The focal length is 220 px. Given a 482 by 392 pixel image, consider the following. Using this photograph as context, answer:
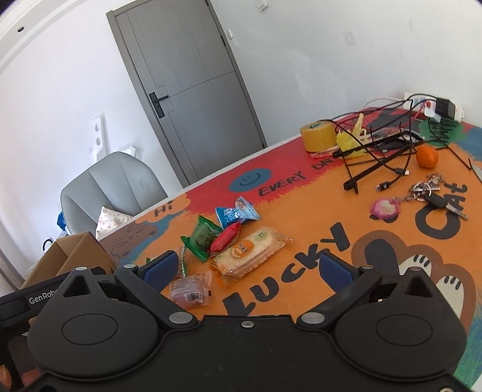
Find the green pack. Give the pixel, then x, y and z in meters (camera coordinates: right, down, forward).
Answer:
(201, 237), at (-0.064, 0.054, 0.308)

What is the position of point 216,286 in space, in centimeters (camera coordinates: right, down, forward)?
(-3.9, 10.6, 25.9)

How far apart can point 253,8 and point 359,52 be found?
795 mm

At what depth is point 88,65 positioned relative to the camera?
4.112 ft

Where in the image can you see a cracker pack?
[249,253]

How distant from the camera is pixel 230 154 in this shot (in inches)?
78.49

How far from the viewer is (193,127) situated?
5.852ft

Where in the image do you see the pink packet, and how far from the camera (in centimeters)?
[189,290], 23.4 centimeters

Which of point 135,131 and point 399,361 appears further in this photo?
point 135,131

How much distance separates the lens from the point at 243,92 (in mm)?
1802

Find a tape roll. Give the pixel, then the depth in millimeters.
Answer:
(318, 137), 447 millimeters

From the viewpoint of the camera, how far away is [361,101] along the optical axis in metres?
0.726

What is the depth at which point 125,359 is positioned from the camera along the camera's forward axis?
36mm

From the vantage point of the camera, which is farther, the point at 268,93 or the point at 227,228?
the point at 268,93

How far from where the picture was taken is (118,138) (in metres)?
1.600

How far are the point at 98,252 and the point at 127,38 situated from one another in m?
1.857

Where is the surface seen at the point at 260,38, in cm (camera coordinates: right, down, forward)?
(7.6, -97.9, 112.4)

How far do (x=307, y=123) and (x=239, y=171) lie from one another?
839 mm

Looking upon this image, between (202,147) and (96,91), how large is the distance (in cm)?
107.0

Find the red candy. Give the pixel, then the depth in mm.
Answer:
(226, 237), 299 mm

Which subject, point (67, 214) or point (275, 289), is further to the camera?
point (67, 214)

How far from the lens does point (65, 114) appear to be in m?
1.332

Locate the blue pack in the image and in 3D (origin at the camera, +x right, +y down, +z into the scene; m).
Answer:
(233, 212), at (-0.021, 0.020, 0.329)
